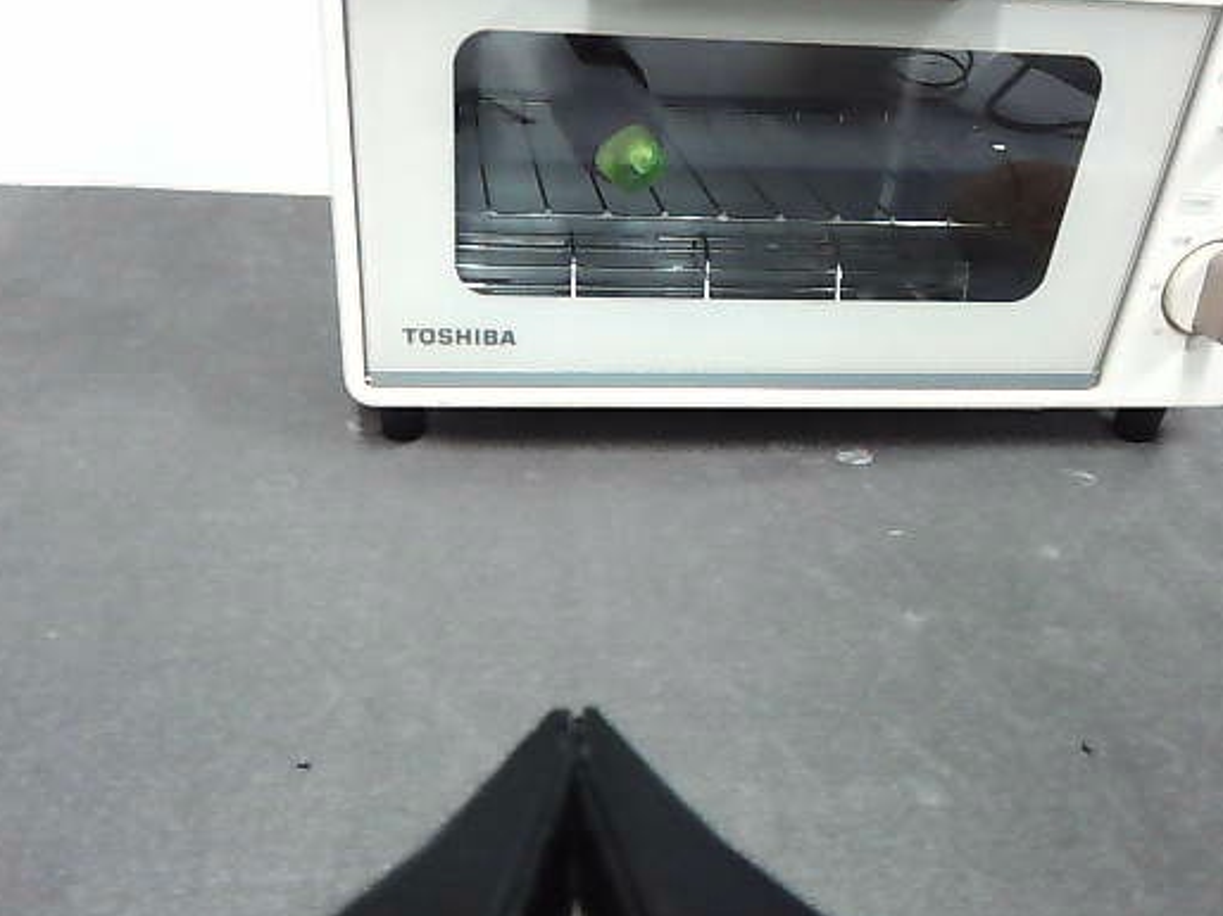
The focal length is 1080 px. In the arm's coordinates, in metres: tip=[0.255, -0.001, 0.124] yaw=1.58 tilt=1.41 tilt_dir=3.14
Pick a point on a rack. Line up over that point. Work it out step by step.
Rack: at (745, 253)
Where the gripper would land: below the picture
Error right in the picture ≈ 0.066 m
Error up in the picture ≈ 0.292 m
Picture right, in the arm's axes = (cos(yaw), sin(yaw)) = (cos(1.58), sin(1.58)) = (-0.009, 1.000)
Picture up, in the arm's axes = (-sin(yaw), cos(yaw)) = (-1.000, -0.009)
Move = error right · picture right + error up · picture up = 0.066 · (-0.009, 1.000) + 0.292 · (-1.000, -0.009) = (-0.293, 0.063) m
Target = tip + move = (0.255, -0.001) + (-0.293, 0.063) = (-0.038, 0.062) m
Length of the move = √((-0.293)² + 0.063²) = 0.300 m
Lined up already (within 0.02 m)? 0.300 ≥ 0.02, so no
